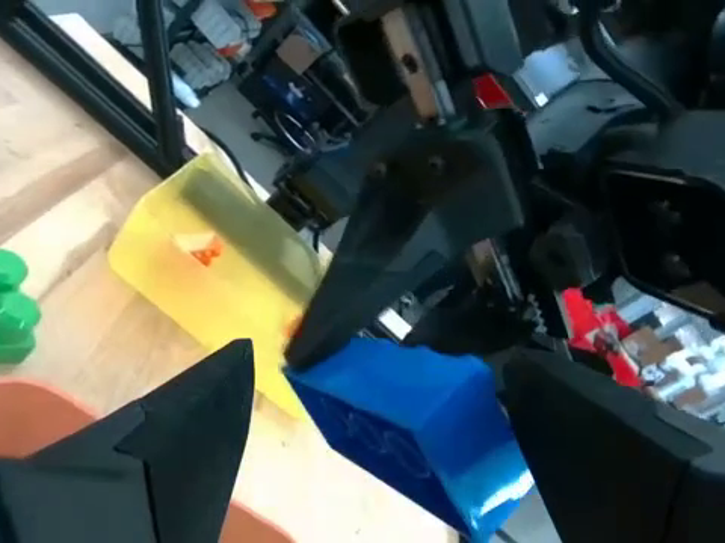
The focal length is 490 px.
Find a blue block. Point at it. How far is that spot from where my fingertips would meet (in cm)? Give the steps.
Where the fingertips would meet: pixel (374, 356), depth ~ 10.9 cm
Blue block: pixel (402, 404), depth ~ 9.9 cm
Ahead = object depth - fingertip depth = 9.9 - 10.9 = -1.0 cm
Right of the fingertips ~ 0.5 cm
Down from the fingertips ~ 0.8 cm
Total distance = sqrt(ahead**2 + right**2 + down**2) = sqrt((-1.0)**2 + 0.5**2 + 0.8**2) = 1.4 cm
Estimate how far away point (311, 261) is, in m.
0.57
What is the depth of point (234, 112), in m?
2.84
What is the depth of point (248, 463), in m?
0.38
